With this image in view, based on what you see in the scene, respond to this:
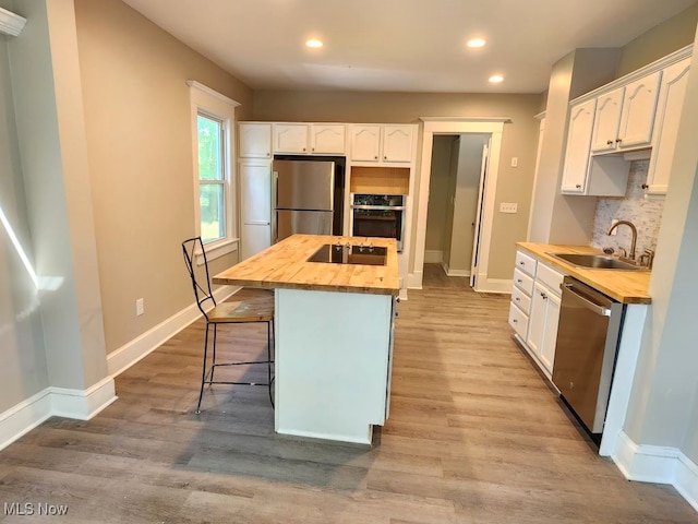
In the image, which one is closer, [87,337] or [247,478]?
[247,478]

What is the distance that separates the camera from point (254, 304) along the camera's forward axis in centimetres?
252

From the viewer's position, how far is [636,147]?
7.99 ft

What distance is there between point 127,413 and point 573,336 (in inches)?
106

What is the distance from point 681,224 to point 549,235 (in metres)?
1.79

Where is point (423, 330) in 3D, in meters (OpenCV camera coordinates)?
(0.73, 0.67, 3.73)

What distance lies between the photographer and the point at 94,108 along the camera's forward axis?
239 centimetres

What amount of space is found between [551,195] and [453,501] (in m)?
2.80

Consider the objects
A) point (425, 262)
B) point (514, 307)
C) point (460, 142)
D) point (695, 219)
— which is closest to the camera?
point (695, 219)

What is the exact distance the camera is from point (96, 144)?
2.42 metres

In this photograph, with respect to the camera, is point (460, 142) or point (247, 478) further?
point (460, 142)

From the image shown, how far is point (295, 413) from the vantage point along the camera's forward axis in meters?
2.06

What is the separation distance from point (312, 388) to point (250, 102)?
4.12 meters

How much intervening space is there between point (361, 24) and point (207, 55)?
1.67 metres

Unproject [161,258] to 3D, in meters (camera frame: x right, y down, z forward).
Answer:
(-1.58, -0.03, 3.21)

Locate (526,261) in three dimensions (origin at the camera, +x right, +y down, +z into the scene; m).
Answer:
(1.50, 0.00, 3.21)

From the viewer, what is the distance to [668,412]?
1.82 meters

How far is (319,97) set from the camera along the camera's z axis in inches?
193

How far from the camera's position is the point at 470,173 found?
5852 mm

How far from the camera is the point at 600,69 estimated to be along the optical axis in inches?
125

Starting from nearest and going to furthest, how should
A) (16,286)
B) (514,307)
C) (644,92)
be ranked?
(16,286) → (644,92) → (514,307)

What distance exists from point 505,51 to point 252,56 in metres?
2.31

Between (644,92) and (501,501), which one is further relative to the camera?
(644,92)
